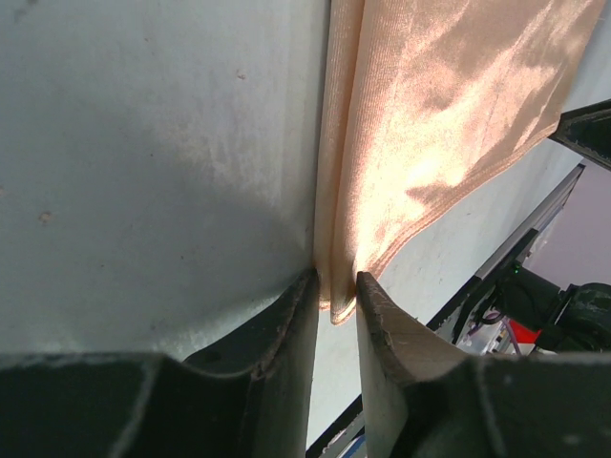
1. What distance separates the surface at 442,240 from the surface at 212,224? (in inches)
7.5 in
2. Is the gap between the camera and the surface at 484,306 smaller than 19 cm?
no
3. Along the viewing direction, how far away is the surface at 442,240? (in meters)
0.257 m
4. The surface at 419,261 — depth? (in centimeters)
24.3 cm
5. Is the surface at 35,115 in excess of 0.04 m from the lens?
yes
